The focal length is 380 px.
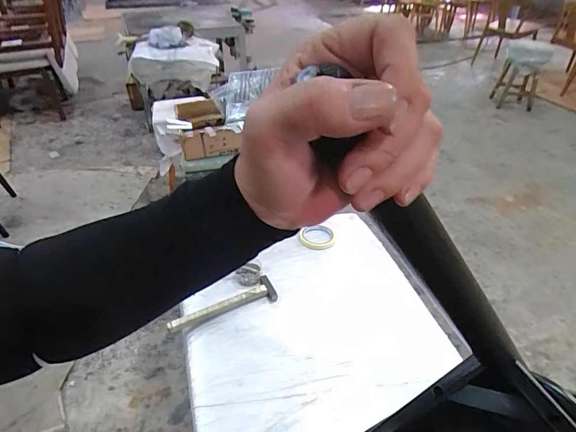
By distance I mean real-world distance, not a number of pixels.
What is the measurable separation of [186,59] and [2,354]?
2.548 metres

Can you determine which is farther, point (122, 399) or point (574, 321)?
point (574, 321)

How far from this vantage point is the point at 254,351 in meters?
0.749

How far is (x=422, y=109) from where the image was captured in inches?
6.67

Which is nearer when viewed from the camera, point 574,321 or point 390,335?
point 390,335

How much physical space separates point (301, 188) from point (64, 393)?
1.596 metres

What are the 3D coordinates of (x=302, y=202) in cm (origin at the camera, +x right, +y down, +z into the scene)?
(0.8, -0.7, 20.2)

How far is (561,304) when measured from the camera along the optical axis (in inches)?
67.23

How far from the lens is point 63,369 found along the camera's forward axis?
4.636ft

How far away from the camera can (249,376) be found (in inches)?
27.78

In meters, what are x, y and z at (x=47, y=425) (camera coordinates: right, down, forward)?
(-0.817, 0.710, 1.295)

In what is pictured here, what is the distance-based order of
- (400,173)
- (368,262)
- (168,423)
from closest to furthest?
(400,173), (368,262), (168,423)

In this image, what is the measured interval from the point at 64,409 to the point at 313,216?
154.8 centimetres

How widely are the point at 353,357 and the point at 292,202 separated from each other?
0.620 metres

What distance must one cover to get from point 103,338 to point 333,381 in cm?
51.1

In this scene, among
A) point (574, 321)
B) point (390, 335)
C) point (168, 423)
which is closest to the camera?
point (390, 335)

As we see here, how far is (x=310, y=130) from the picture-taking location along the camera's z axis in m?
0.147

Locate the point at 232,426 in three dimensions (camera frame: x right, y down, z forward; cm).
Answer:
(-9.5, 35.6, 64.6)

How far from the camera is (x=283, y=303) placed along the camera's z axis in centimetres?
84.2

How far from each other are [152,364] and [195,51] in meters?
1.922

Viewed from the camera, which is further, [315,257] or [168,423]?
[168,423]

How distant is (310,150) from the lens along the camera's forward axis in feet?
0.553

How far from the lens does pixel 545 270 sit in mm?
1863
